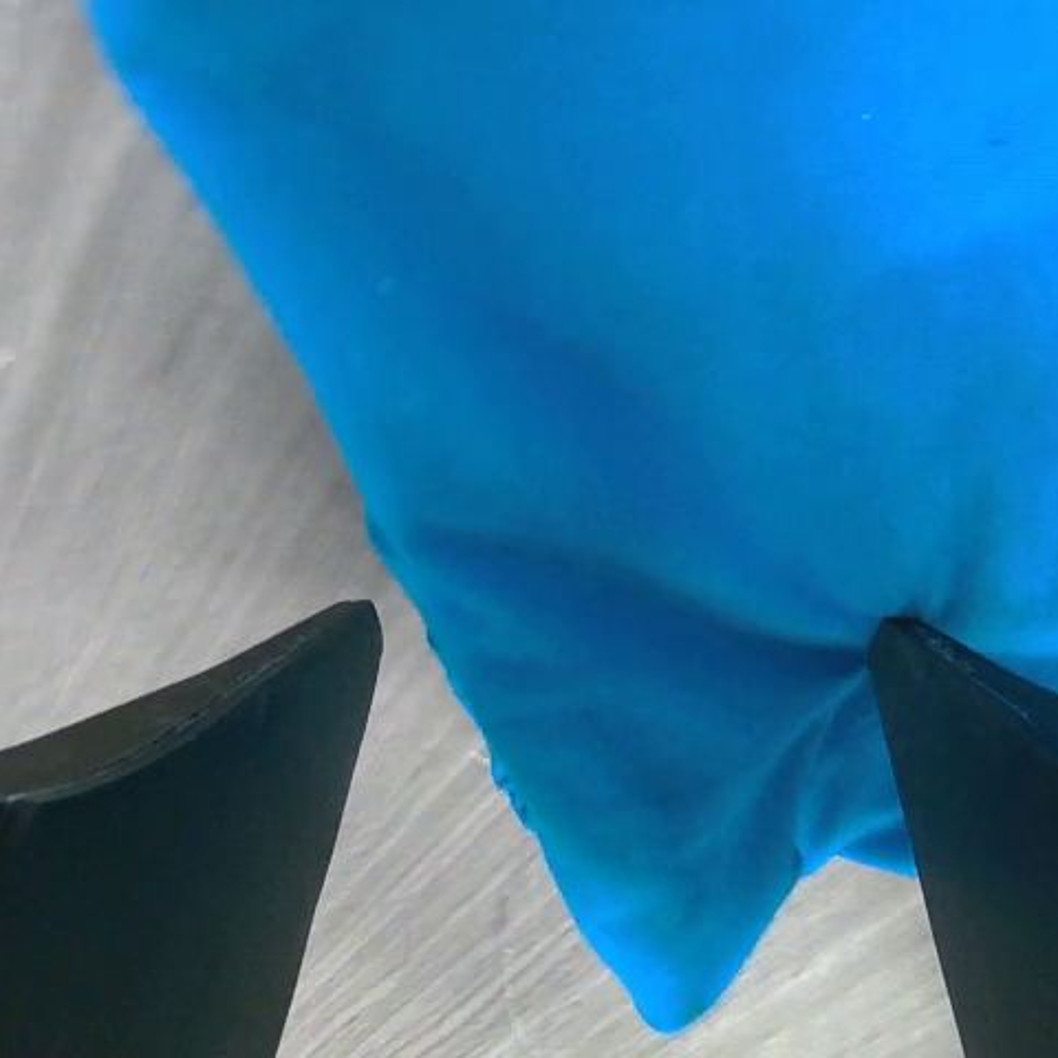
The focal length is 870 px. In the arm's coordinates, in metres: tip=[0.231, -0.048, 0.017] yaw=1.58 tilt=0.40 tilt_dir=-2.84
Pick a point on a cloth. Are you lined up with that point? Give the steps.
Cloth: at (737, 331)
Spot straight below the gripper: (619, 632)
Gap right in the picture ~ 0.016 m
Gap up in the picture ~ 0.054 m
Picture right, in the arm's axes = (cos(yaw), sin(yaw)) = (cos(1.58), sin(1.58)) = (-0.009, 1.000)
Picture up, in the arm's axes = (-sin(yaw), cos(yaw)) = (-1.000, -0.009)
Move = gap right * picture right + gap up * picture up = 0.016 * (-0.009, 1.000) + 0.054 * (-1.000, -0.009) = (-0.054, 0.016) m
Target = tip + move = (0.231, -0.048) + (-0.054, 0.016) = (0.177, -0.032) m
Distance to move = sqrt((-0.054)**2 + 0.016**2) = 0.056 m
Lined up (within 0.02 m)? 0.056 >= 0.02, so no
